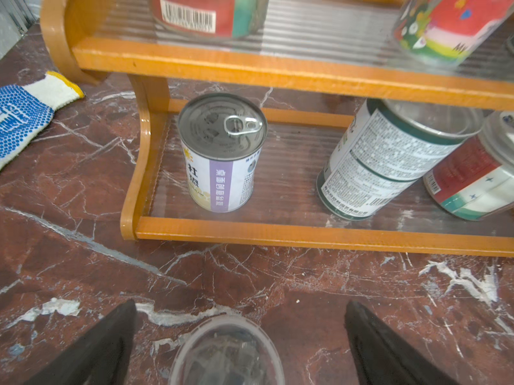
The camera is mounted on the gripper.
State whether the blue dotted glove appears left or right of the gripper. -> left
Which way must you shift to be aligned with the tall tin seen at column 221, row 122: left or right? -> left
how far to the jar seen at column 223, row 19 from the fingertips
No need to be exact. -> approximately 15 cm
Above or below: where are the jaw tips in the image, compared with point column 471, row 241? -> below
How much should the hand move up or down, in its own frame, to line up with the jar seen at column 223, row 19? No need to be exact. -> up 12 cm
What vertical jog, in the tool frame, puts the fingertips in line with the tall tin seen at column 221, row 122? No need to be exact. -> up 5 cm
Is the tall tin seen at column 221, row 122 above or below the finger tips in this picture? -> above
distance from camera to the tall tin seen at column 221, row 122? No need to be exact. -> approximately 18 cm
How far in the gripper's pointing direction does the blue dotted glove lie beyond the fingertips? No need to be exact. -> approximately 23 cm
